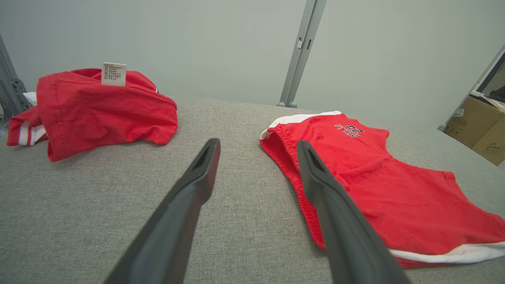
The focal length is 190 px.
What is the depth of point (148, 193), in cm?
20.9
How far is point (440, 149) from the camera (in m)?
0.43
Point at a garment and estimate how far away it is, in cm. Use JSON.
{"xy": [88, 114], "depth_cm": 22.0}
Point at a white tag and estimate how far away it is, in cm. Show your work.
Position in the image: (113, 69)
Edges: (112, 85), (114, 63)
Size in the image = √((114 − 112)² + (85 − 63)²) = 22 px
Actual size ≈ 2.7 cm
Depth = focal length × actual size / size in the image = 190 × 2.7 / 22 = 23.3 cm
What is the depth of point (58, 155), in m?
0.20
